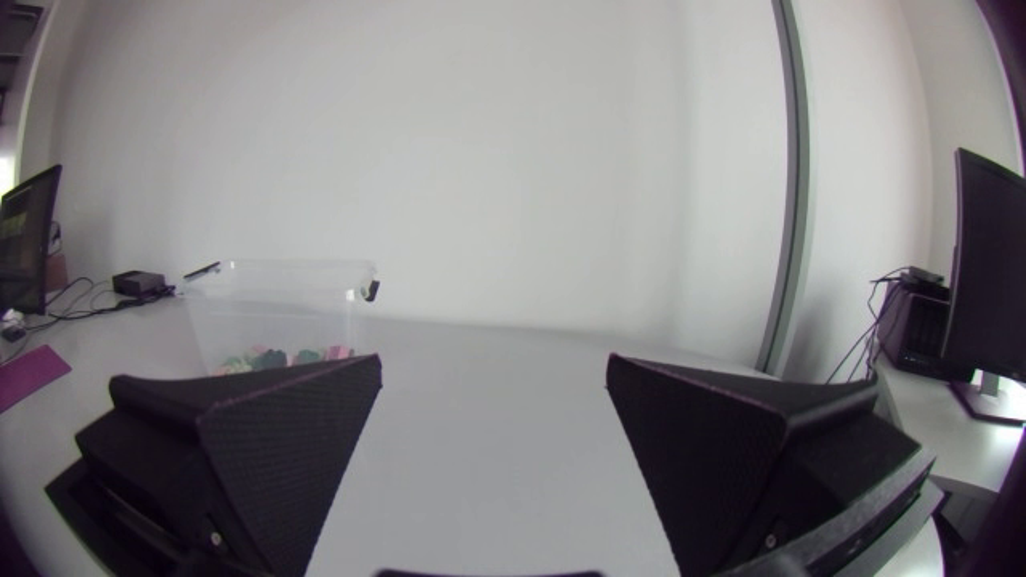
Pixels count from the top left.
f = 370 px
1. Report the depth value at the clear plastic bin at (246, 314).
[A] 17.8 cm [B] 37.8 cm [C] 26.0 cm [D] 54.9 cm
[B]
